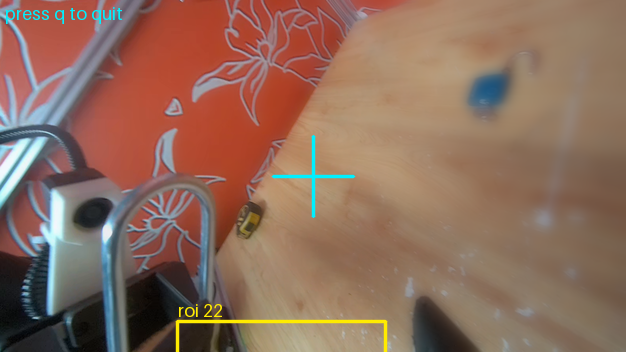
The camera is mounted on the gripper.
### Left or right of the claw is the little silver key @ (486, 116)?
right

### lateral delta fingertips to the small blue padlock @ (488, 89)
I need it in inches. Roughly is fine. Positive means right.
+9

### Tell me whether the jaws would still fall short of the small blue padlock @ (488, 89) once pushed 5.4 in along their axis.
yep

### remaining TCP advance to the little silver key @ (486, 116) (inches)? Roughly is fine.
10

